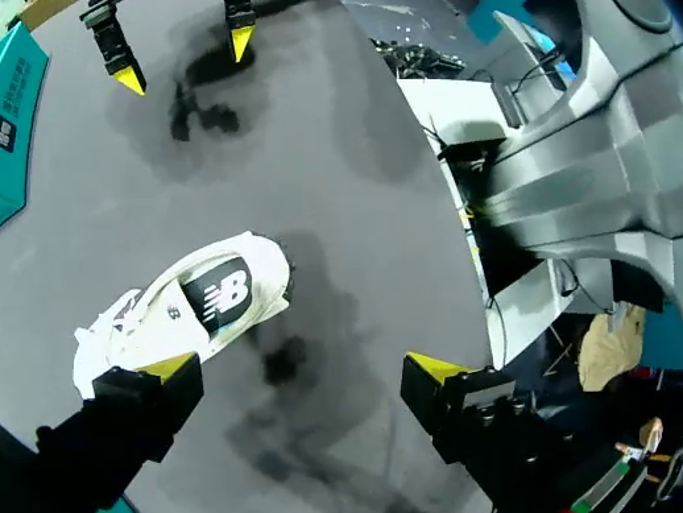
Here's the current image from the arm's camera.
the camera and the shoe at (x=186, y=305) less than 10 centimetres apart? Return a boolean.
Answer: False
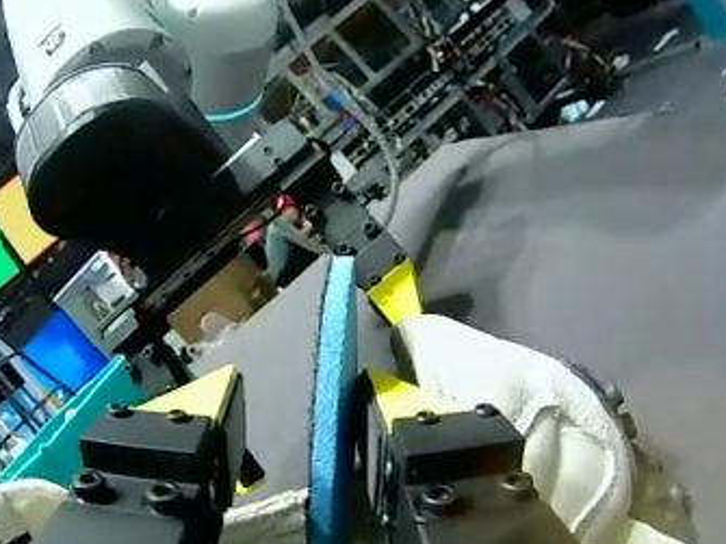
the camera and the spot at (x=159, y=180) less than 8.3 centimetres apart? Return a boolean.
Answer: False
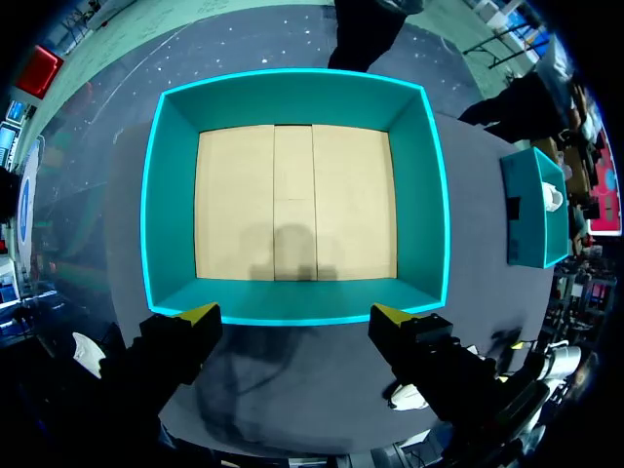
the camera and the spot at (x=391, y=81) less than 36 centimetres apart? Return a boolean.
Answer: True
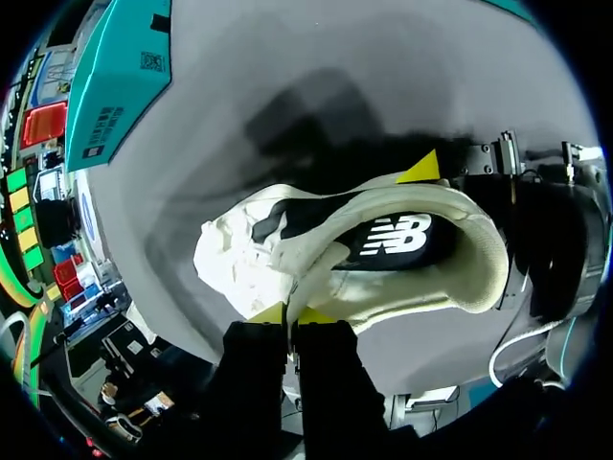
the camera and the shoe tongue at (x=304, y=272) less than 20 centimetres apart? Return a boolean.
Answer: True
